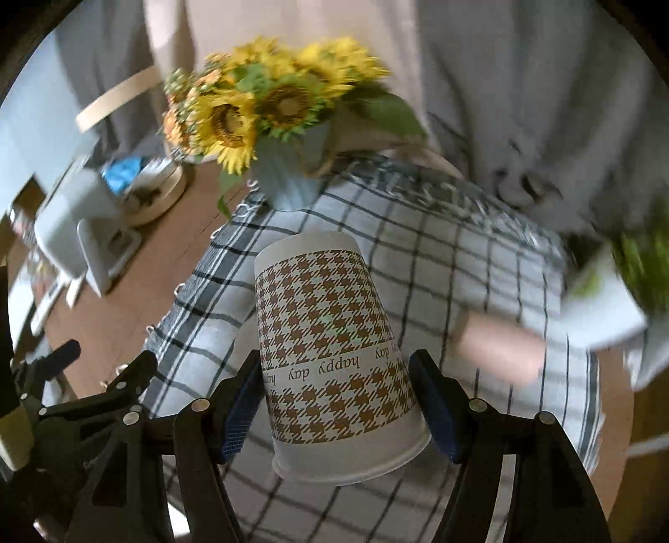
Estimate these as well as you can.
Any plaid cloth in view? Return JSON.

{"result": true}

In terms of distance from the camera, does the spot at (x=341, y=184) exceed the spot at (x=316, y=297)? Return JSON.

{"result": true}

